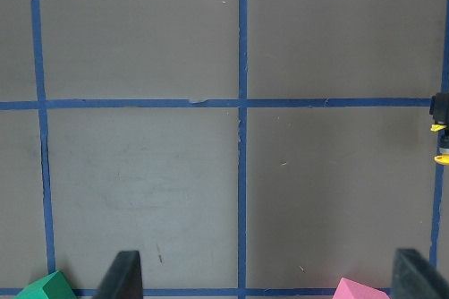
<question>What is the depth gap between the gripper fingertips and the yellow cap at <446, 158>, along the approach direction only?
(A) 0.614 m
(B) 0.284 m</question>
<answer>B</answer>
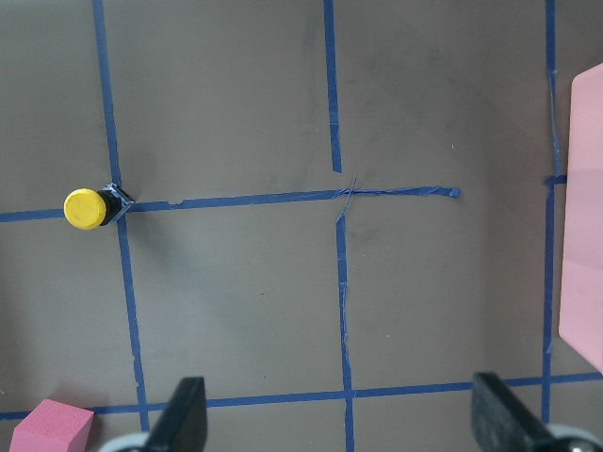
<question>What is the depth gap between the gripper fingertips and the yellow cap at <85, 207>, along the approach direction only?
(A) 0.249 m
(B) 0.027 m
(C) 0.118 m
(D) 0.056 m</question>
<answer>A</answer>
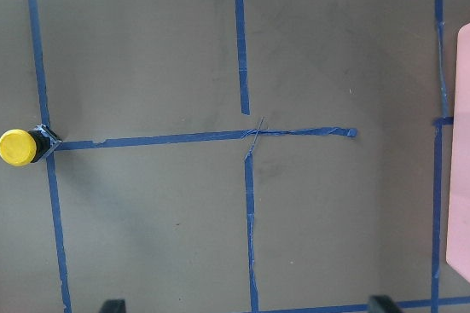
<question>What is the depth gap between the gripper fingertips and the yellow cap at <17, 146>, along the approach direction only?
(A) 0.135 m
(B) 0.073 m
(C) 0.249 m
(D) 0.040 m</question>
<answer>C</answer>
